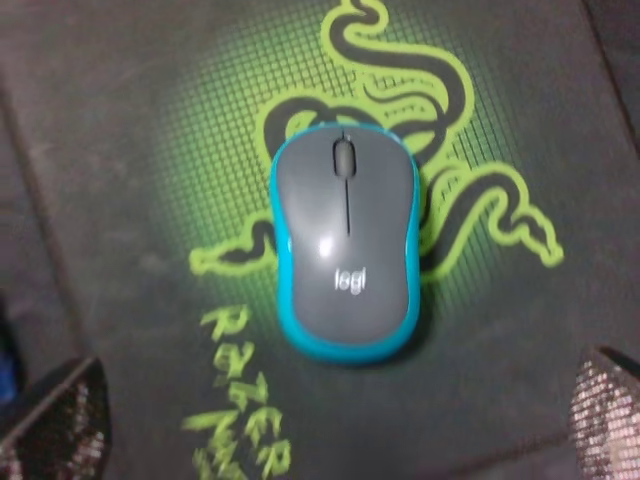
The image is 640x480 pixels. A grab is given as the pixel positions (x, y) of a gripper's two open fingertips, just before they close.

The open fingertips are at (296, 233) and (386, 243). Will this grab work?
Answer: No

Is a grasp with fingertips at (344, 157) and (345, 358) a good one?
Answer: No

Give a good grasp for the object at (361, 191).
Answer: [[244, 239], [439, 247]]

